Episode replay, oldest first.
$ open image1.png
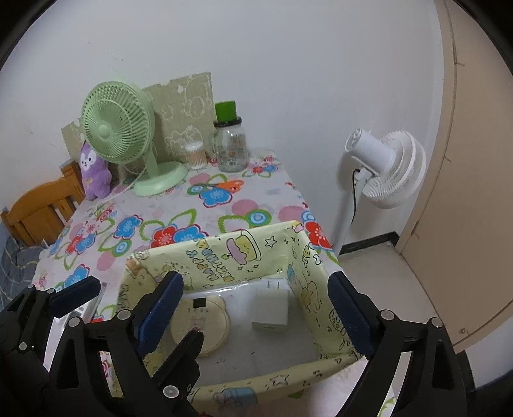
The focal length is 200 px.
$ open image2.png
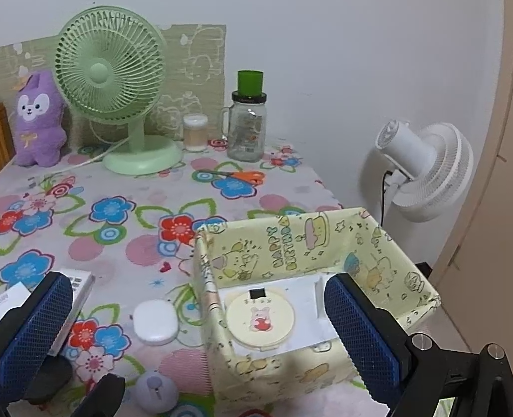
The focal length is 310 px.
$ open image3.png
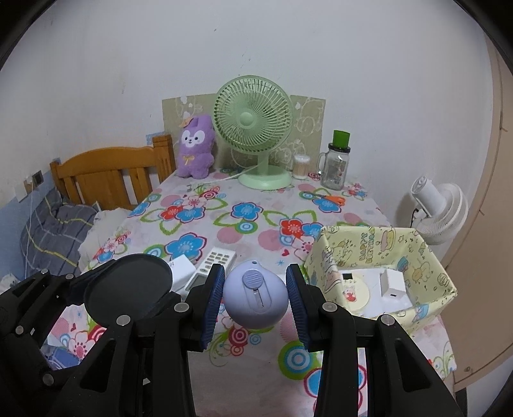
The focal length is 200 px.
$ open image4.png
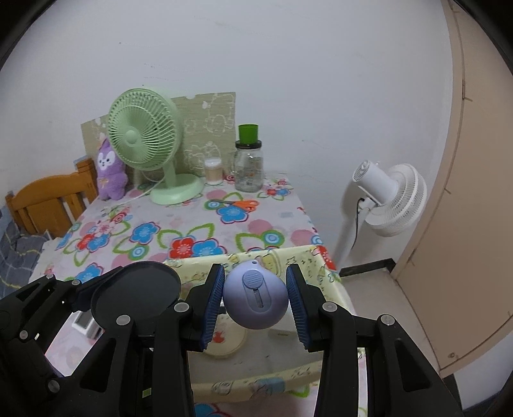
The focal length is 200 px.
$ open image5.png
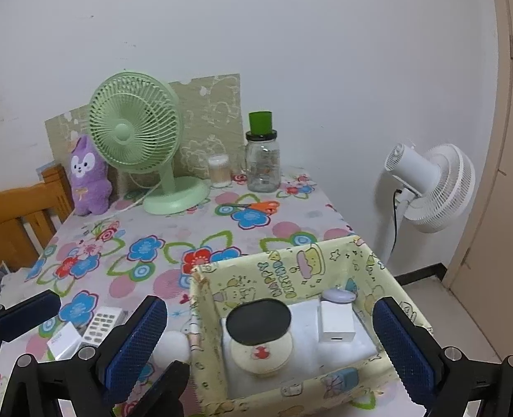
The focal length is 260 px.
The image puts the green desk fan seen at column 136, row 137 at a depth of 42.8 cm.
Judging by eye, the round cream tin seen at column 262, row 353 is 24.2 cm from the camera.
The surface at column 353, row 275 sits 28.4 cm from the camera.
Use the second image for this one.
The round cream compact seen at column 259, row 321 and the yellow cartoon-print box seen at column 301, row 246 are 9.3 cm apart.
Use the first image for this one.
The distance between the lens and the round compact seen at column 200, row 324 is 20.3 cm.
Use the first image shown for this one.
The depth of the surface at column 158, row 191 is 47.3 cm.
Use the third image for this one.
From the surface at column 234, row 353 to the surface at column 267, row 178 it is 49.3 cm.
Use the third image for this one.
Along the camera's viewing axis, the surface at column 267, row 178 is 59.6 cm out.
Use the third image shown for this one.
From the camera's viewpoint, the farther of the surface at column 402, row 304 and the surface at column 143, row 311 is the surface at column 402, row 304.
